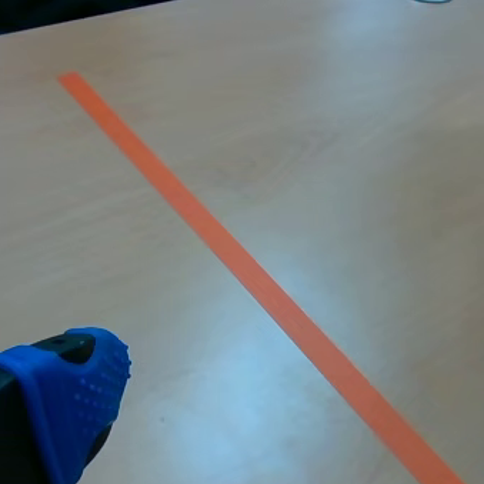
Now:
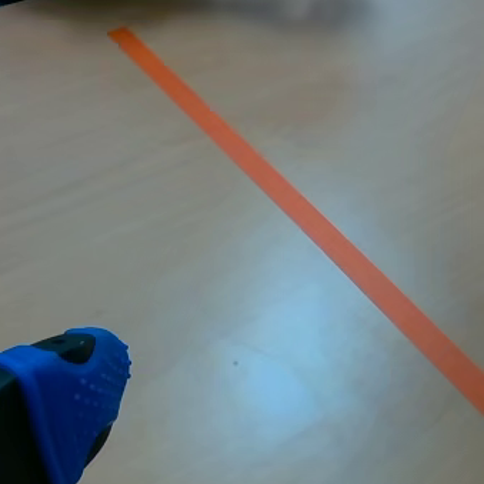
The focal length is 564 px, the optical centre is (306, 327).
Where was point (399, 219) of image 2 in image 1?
[339, 275]
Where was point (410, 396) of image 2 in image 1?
[342, 457]
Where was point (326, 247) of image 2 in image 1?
[264, 302]
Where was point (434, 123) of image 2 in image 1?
[378, 181]
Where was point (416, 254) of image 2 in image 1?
[354, 311]
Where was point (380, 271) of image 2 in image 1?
[318, 328]
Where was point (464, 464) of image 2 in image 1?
out of view
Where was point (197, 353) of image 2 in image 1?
[125, 408]
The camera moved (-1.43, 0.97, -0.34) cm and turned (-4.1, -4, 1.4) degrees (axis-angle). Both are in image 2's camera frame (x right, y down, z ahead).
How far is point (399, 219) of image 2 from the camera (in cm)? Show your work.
Same point in image 1: (339, 275)
Lens distortion: small
With the camera's turn undone = (339, 275) rotated by (4.1, 4, -1.4) degrees = (377, 232)
Parallax in x = 377 - 399 = -22 px
Pixels from centre = 377 - 306 = 71 px
Depth = (focal length · move right - pixels from centre · move ahead) / parallax = (564 · (-1.43) - 71 · (-0.34)) / (-22) = (-806.52 - (-24.14)) / (-22) = -782.38 / (-22) = 35.6 cm
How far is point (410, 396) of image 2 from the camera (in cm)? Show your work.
Same point in image 1: (342, 457)
Lens distortion: small
With the camera's turn undone = (342, 457) rotated by (4.1, 4, -1.4) degrees = (384, 414)
Parallax in x = 384 - 410 = -26 px
Pixels from centre = 384 - 306 = 78 px
Depth = (focal length · move right - pixels from centre · move ahead) / parallax = (564 · (-1.43) - 78 · (-0.34)) / (-26) = (-806.52 - (-26.52)) / (-26) = -780 / (-26) = 30.0 cm
